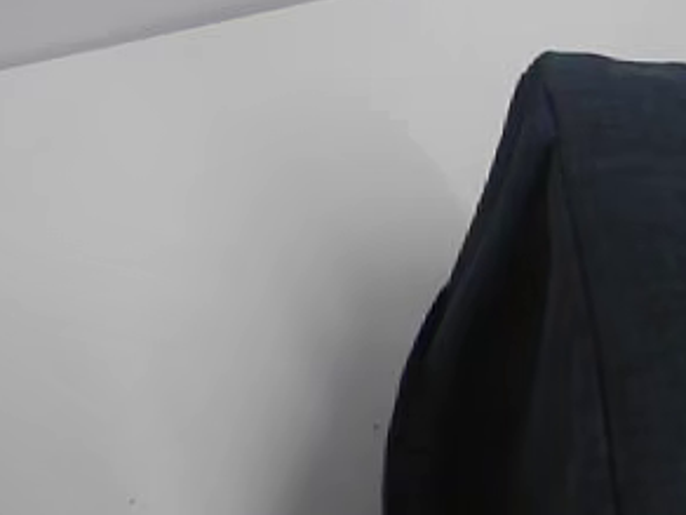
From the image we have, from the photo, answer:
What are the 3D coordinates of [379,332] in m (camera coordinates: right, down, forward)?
(0.013, 0.027, 0.425)

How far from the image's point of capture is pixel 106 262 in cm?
43.5

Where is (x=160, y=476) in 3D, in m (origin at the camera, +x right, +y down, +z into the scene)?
(-0.057, 0.070, 0.394)

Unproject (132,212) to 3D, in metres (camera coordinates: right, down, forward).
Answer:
(-0.078, -0.017, 0.447)

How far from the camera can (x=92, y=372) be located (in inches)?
16.20

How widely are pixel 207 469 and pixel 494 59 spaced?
0.22m

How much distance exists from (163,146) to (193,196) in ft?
0.09

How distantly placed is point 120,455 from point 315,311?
81 mm

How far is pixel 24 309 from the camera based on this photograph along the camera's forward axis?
42.3cm

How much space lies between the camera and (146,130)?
47.1 cm

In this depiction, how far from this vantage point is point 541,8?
0.52 meters

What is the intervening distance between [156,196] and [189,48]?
0.257 feet

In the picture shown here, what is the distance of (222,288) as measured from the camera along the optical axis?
0.43m

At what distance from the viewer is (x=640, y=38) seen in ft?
1.69

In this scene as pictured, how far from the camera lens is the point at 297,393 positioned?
1.349 feet

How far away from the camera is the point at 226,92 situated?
484 millimetres

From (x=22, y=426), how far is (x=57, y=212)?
0.276ft

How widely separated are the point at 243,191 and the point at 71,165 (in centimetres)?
6.5
